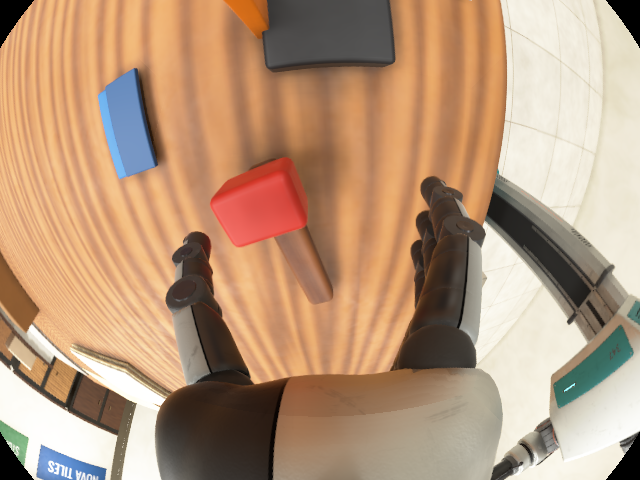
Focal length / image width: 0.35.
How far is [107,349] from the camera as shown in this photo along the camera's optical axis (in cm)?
57.3

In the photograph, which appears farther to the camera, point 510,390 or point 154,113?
point 510,390

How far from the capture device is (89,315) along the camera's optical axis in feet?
1.400

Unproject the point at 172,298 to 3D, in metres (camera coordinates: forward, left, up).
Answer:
(0.081, 0.064, -0.025)

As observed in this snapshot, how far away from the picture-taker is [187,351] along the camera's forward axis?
0.061 meters

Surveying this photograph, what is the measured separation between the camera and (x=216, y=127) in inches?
8.22

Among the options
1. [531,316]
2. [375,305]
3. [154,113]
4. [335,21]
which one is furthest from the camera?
[531,316]

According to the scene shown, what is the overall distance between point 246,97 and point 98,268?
0.469 m

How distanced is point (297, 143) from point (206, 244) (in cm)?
15.5

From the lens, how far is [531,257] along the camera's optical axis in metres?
0.544

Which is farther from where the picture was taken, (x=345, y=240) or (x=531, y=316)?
(x=531, y=316)

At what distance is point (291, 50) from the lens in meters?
0.144

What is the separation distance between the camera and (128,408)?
1.675 metres

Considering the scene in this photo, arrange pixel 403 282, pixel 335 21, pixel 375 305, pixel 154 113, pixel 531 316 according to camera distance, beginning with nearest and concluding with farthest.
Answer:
1. pixel 335 21
2. pixel 154 113
3. pixel 403 282
4. pixel 375 305
5. pixel 531 316

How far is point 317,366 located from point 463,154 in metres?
0.579

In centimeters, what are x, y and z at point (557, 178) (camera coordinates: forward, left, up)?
(103.5, -192.3, 49.8)

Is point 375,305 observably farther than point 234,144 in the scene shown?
Yes

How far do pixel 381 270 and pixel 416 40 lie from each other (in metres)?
0.322

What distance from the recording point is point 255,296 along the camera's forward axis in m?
0.363

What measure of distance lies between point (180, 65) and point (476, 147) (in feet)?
1.227

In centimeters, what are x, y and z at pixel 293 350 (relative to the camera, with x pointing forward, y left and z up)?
(48.0, 6.2, -25.8)

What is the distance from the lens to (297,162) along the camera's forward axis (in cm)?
24.1

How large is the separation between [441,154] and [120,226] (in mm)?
487
